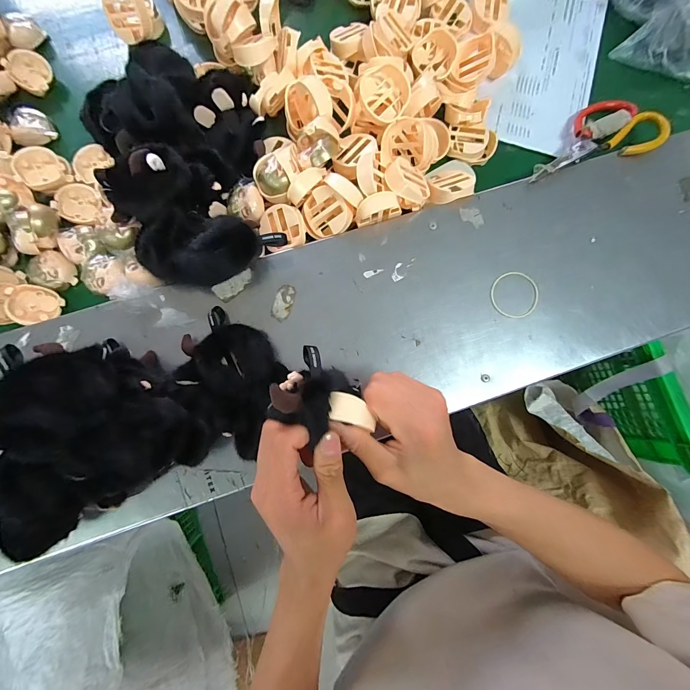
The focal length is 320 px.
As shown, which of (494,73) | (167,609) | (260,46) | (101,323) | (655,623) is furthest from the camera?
(167,609)

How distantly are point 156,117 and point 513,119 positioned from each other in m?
0.456

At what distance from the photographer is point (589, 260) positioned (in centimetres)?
38.8

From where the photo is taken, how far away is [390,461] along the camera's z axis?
0.826ft

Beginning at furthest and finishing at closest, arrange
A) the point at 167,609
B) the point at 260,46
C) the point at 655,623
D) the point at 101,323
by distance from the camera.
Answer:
the point at 167,609, the point at 260,46, the point at 101,323, the point at 655,623

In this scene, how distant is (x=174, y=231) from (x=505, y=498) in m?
0.425

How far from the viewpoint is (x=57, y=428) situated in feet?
0.774

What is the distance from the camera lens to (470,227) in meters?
0.392

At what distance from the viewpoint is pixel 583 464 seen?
607mm

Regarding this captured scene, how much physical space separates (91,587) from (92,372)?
429 mm

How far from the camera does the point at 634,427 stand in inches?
25.63

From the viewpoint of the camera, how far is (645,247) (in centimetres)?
38.8

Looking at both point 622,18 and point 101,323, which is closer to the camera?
point 101,323

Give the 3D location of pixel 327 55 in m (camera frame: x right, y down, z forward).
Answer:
(-0.023, -0.370, 0.410)

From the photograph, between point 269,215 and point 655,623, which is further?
point 269,215

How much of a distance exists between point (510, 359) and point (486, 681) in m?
0.301

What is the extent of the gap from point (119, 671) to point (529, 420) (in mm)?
807

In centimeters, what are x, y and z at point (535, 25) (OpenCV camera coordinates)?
(27.8, -46.8, 47.1)

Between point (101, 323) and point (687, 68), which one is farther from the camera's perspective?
point (687, 68)

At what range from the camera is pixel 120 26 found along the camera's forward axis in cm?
42.6

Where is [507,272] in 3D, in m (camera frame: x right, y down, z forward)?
(0.191, -0.085, 0.378)

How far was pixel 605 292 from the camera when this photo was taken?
1.259 ft

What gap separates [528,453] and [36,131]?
94.5 centimetres
